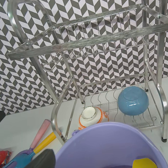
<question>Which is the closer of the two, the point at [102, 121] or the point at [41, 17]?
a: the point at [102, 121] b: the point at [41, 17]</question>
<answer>a</answer>
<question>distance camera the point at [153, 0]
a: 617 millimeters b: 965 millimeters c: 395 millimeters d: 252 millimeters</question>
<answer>c</answer>
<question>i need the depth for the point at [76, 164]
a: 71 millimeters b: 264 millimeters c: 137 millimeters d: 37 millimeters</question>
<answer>b</answer>
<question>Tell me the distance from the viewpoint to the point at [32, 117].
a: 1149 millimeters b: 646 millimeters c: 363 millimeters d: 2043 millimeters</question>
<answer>b</answer>
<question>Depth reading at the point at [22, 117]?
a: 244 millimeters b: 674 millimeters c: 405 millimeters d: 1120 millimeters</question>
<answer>b</answer>
